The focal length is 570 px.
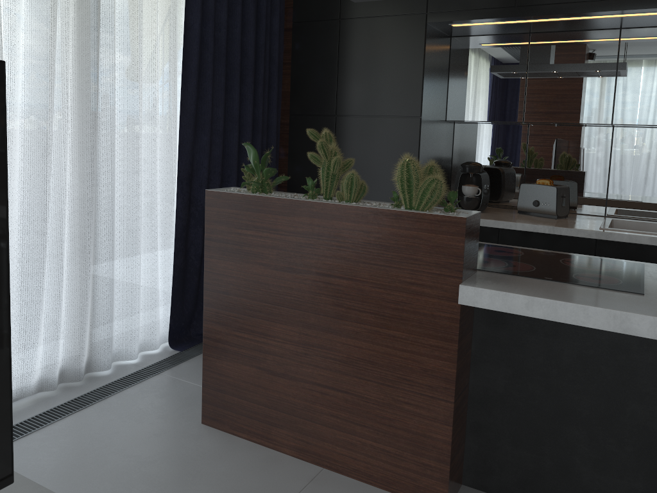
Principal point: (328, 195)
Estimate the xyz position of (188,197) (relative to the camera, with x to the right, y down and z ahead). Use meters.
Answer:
(-0.77, 0.01, 3.09)

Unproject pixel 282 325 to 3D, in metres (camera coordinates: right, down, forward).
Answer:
(-0.17, 0.48, 2.09)

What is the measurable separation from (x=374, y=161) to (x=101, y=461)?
219 cm

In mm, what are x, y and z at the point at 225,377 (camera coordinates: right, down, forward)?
(-407, 719, 2242)

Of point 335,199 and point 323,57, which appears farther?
point 323,57

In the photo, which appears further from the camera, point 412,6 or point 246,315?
point 412,6

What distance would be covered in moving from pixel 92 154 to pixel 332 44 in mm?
1697

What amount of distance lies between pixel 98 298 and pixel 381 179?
174cm

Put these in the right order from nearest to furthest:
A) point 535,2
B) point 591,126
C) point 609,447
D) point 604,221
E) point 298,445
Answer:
point 609,447 → point 298,445 → point 535,2 → point 604,221 → point 591,126

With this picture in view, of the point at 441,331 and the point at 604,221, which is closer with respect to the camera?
the point at 441,331

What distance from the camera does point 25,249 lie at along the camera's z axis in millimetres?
2377

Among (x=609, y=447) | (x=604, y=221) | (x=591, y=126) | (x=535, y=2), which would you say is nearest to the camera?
(x=609, y=447)

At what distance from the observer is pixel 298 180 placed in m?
3.81

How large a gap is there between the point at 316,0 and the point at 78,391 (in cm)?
261

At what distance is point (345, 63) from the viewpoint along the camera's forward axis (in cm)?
357

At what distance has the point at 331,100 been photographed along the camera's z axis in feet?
11.9

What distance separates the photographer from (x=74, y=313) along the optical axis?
8.54 feet

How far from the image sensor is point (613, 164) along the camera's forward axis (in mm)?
3481

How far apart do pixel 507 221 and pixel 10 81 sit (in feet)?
8.16

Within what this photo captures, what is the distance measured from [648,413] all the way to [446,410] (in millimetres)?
587

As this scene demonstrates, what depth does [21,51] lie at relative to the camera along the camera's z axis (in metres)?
2.32

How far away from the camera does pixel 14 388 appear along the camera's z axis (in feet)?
7.78

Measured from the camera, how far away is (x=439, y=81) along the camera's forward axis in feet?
11.8
